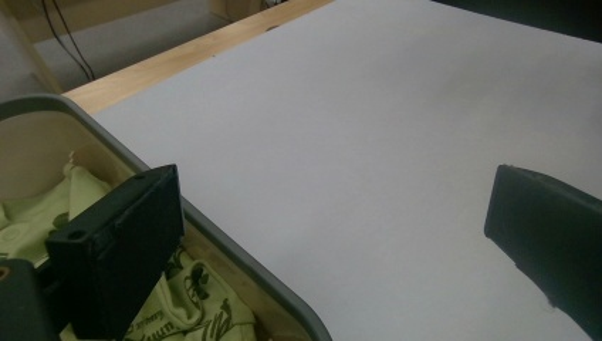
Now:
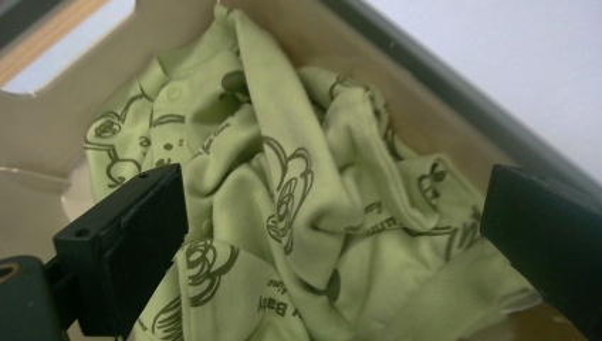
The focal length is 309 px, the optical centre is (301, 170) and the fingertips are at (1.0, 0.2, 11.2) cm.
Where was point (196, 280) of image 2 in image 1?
out of view
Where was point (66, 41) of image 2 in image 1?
out of view
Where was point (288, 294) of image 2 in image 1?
out of view
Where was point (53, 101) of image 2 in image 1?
out of view
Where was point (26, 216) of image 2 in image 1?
out of view
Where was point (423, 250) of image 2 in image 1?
out of view
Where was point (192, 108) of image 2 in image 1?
[19, 245]
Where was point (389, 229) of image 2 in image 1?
[170, 334]
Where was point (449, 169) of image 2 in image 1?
[210, 272]
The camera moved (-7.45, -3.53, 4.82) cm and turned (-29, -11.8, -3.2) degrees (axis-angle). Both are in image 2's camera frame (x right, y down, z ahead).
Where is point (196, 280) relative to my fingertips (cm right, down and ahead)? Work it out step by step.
Same point in image 1: out of view, so can't triangulate
Estimated depth ≈ 12.7 cm
Right of the camera = (x − centre x) × depth / focal length = (196 − 301) × 12.7 / 309 = -4.3 cm
Down from the camera = (y − centre y) × depth / focal length = (280 − 170) × 12.7 / 309 = 4.5 cm
Offset = (right, down, depth) − fingertips = (-4.3, 4.5, 12.7) − (1.0, 0.2, 11.2) = (-5.3, 4.3, 1.5) cm
Is that point where the fingertips would close? no
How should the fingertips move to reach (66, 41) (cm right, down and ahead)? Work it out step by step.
Same point in image 1: out of view, so can't triangulate
Estimated depth ≈ 24.8 cm
Right of the camera ≈ -19.1 cm
Down from the camera ≈ -10.5 cm
Offset = (right, down, depth) − fingertips = (-19.1, -10.5, 24.8) − (1.0, 0.2, 11.2) = (-20.1, -10.7, 13.6) cm
Is that point where the fingertips would close? no
